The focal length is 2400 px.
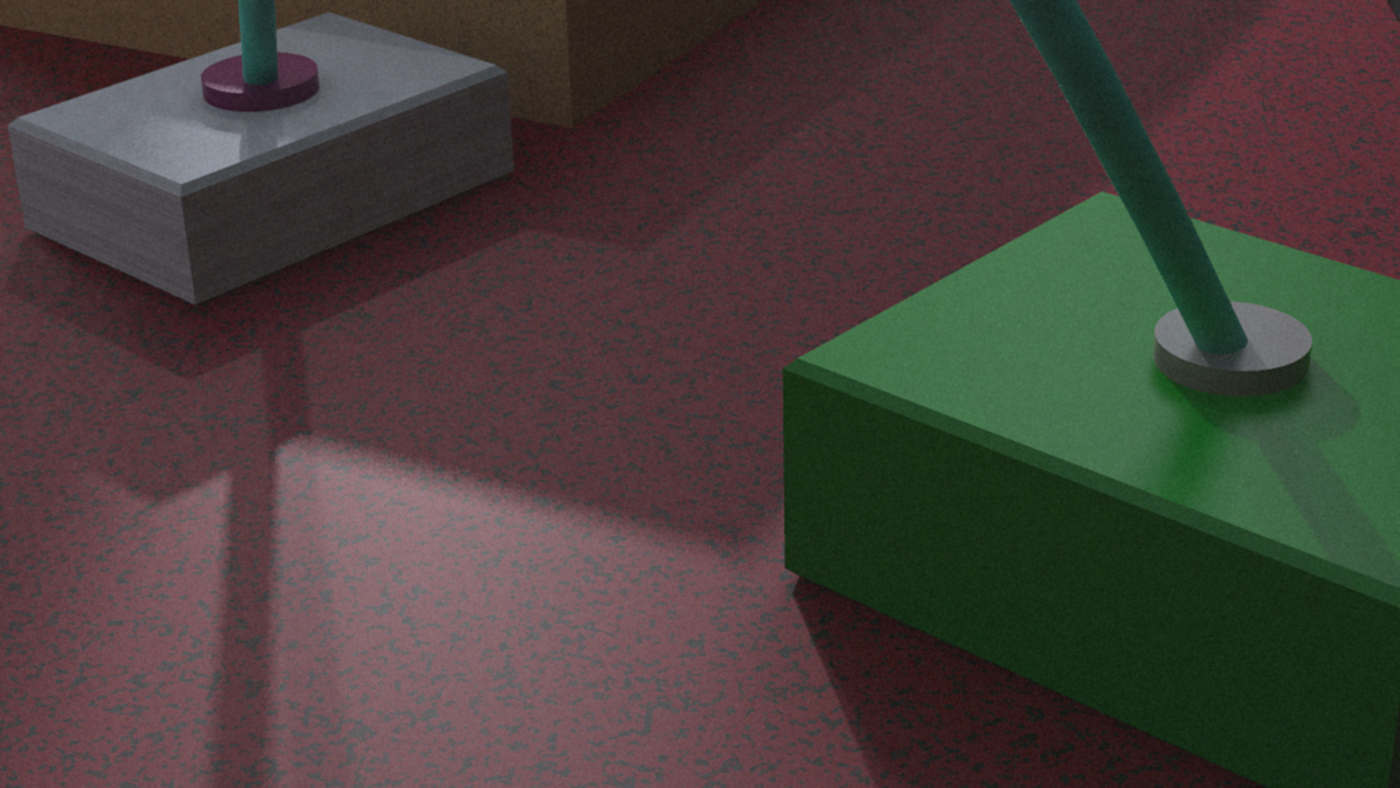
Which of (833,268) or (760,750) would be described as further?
(833,268)

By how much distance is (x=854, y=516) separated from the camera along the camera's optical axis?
43.9cm

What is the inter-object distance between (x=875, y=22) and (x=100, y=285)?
10.45 inches

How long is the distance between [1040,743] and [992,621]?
2.5 centimetres

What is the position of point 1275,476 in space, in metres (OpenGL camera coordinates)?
(0.095, -0.014, -0.395)

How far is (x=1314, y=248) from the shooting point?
583mm

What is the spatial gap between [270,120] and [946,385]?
0.231 metres

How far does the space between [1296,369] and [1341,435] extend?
0.75 inches

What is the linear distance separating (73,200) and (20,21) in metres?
0.184

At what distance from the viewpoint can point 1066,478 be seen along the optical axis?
400mm

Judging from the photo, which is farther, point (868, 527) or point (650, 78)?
point (650, 78)

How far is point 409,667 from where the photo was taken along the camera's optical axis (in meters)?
0.435

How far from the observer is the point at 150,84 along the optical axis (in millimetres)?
613

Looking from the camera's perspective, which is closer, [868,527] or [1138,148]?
[1138,148]

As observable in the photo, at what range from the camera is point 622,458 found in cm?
50.1

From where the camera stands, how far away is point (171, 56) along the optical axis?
723mm

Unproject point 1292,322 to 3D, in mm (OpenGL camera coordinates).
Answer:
(107, 13, -433)

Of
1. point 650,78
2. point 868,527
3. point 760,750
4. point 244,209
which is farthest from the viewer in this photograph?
point 650,78

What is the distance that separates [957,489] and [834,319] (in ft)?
0.465

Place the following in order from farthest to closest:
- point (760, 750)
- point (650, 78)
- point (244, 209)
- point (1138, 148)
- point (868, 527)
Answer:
point (650, 78)
point (244, 209)
point (868, 527)
point (760, 750)
point (1138, 148)

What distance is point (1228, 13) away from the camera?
0.734 m

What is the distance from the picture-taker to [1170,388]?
42.3 cm

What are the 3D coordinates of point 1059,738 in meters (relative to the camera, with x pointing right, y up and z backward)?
(0.062, -0.059, -0.411)
